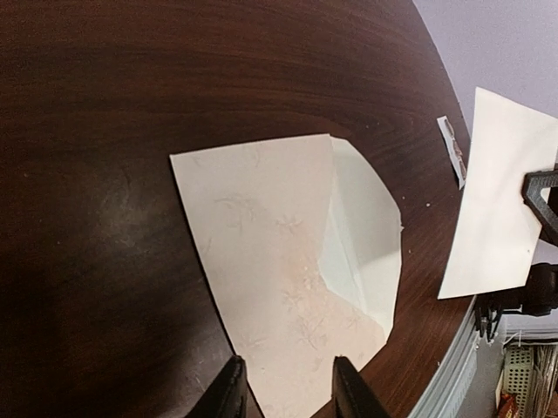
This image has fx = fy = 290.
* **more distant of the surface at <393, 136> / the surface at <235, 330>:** the surface at <393, 136>
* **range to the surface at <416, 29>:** 18 inches
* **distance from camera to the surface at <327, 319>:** 7 inches
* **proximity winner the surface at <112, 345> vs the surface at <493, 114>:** the surface at <112, 345>
